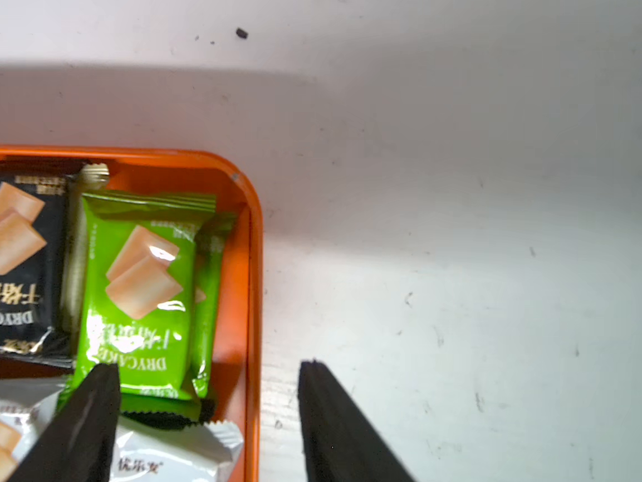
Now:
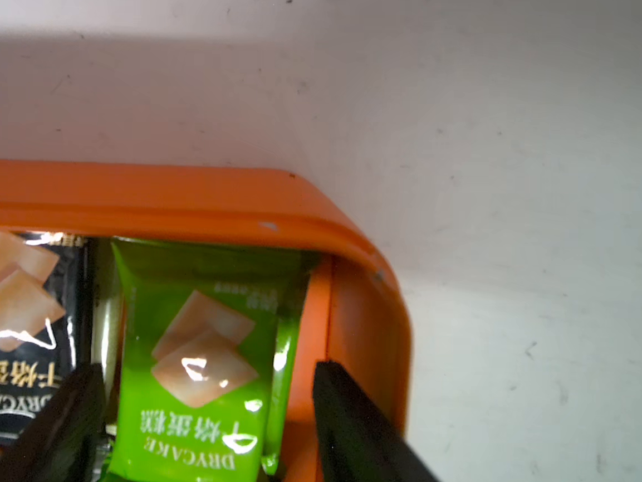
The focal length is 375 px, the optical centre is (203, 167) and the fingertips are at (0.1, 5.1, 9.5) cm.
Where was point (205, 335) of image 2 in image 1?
[144, 260]
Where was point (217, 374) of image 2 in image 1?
[153, 290]
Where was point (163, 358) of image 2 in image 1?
[115, 279]
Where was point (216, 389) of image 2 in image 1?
[152, 302]
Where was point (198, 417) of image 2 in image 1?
[139, 327]
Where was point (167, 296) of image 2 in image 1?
[118, 231]
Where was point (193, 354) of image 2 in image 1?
[135, 275]
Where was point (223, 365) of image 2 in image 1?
[156, 283]
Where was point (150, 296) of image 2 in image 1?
[106, 231]
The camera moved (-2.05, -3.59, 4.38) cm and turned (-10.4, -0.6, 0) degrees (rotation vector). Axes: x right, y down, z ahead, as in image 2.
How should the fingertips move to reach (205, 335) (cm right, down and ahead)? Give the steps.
Match in image 1: (144, 260)
Lens distortion: small
Without the rotation = (144, 260) rotated by (10.4, 0.6, 0) degrees = (150, 190)
Disparity in y = 190 - 335 = -145 px
Pixels from centre = 190 - 167 = 23 px
Depth = (focal length * move down - pixels from centre * move ahead) / disparity = (375 * (-3.59) - 23 * 4.38) / (-145) = (-1346.25 - 100.74) / (-145) = -1446.99 / (-145) = 10.0 cm
Right of the camera: about 0.1 cm
Down from the camera: about 4.2 cm
Offset = (right, down, depth) - fingertips = (0.1, 4.2, 10.0) - (0.1, 5.1, 9.5) = (0.0, -0.9, 0.5) cm
Between the fingers? maybe
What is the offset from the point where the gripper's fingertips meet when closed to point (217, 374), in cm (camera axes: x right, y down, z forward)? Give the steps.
Match in image 1: (153, 290)
Lens distortion: small
Without the rotation = (153, 290) rotated by (10.4, 0.6, 0) degrees = (159, 218)
Disparity in y = 218 - 374 = -156 px
Pixels from centre = 218 - 167 = 51 px
Depth = (focal length * move down - pixels from centre * move ahead) / disparity = (375 * (-3.59) - 51 * 4.38) / (-156) = (-1346.25 - 223.38) / (-156) = -1569.63 / (-156) = 10.1 cm
Right of the camera: about 0.4 cm
Down from the camera: about 5.2 cm
Offset = (right, down, depth) - fingertips = (0.4, 5.2, 10.1) - (0.1, 5.1, 9.5) = (0.3, 0.1, 0.6) cm
Between the fingers? yes
